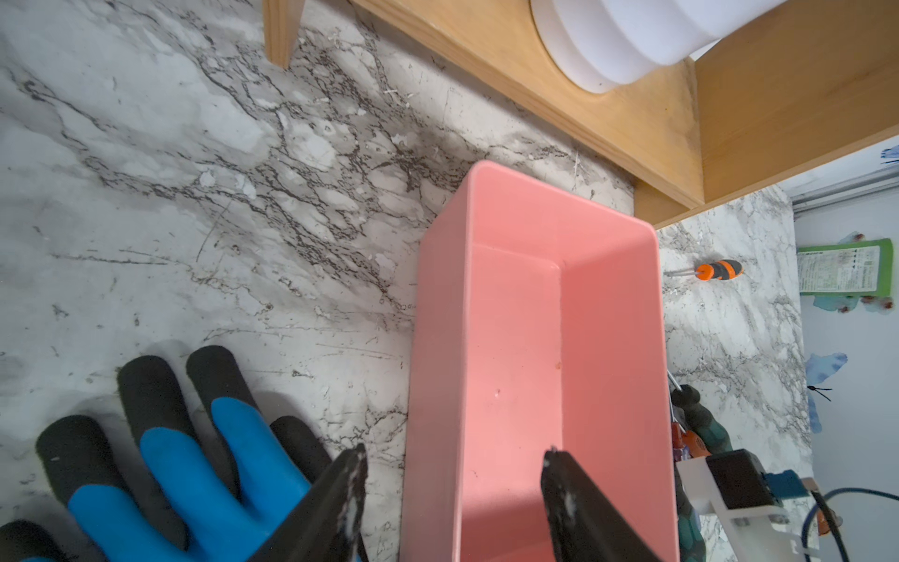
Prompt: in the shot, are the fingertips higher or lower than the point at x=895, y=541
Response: higher

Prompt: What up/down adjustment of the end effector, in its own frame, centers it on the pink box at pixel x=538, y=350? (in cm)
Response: down by 7.9 cm

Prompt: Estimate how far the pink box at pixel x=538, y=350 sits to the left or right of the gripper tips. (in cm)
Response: right by 7.3 cm

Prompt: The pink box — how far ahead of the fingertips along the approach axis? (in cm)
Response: approximately 15.3 cm

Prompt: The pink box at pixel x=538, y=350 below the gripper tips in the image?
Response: no

